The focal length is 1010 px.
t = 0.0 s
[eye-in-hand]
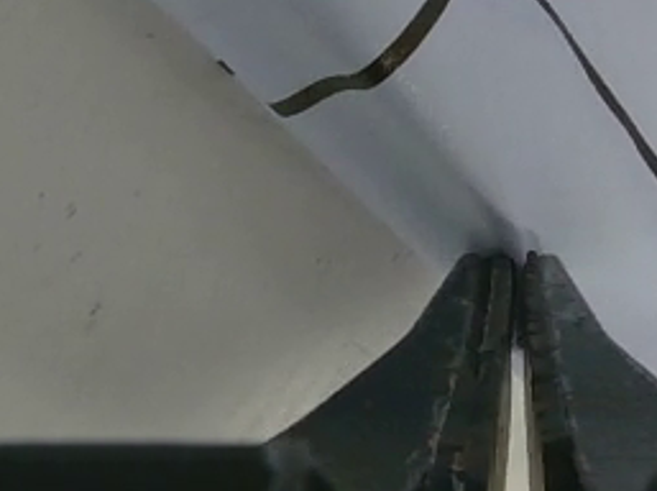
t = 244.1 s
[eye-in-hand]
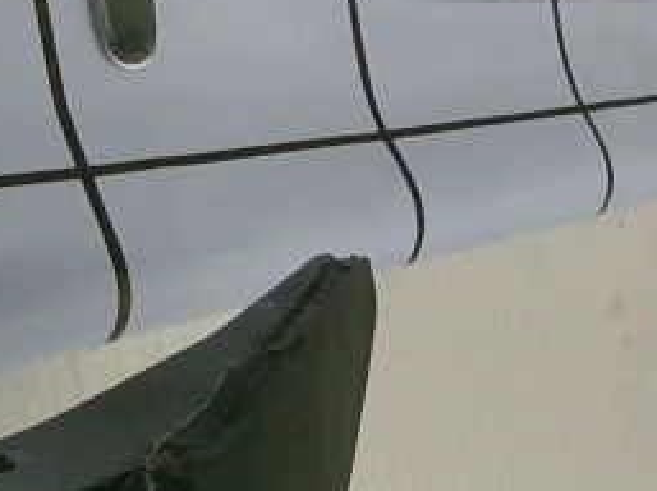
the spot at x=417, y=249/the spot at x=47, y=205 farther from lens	the spot at x=417, y=249
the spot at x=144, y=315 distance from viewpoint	0.224 m
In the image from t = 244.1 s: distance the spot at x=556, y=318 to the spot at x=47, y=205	0.163 m
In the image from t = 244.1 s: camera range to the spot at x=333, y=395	0.126 m
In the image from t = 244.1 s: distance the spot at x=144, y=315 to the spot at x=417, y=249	0.077 m
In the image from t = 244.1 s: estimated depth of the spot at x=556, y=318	0.314 m
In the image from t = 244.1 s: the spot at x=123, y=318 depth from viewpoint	0.221 m
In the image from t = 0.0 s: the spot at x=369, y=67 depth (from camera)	0.140 m
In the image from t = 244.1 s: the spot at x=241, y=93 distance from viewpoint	0.249 m
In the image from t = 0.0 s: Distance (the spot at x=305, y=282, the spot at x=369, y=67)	0.034 m
